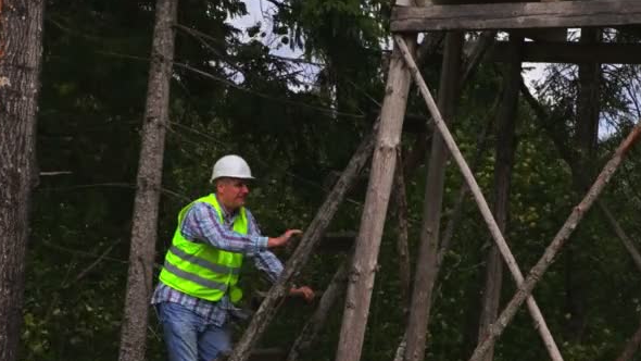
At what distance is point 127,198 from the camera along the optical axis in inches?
460

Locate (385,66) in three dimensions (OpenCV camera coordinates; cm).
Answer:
(52, -91, 1057)

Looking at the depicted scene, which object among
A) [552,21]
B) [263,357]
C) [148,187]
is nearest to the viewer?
[552,21]

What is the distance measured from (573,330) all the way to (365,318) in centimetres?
654

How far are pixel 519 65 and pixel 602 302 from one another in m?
4.80

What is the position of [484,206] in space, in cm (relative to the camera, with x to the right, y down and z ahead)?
(85, 13, 687)

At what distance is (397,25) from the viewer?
23.9 ft

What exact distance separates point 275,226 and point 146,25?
10.9ft

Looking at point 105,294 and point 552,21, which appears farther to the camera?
point 105,294

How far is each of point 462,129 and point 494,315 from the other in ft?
16.3

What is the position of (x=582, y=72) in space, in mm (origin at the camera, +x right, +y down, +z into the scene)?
(2530, -1042, 12679)

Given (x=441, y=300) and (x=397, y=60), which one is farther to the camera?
(x=441, y=300)

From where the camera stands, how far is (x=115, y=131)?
37.7 feet

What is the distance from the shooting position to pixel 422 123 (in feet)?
27.9

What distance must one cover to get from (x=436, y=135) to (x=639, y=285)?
18.4 ft

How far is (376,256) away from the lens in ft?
23.6

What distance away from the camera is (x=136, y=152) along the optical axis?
38.2 feet

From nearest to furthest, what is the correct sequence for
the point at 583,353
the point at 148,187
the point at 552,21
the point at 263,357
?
the point at 552,21 → the point at 263,357 → the point at 148,187 → the point at 583,353

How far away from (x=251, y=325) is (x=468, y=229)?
5.86 meters

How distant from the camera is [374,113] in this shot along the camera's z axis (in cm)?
848

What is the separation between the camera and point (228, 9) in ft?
39.0

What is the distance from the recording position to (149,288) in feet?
33.6

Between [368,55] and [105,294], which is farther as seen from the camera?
[105,294]
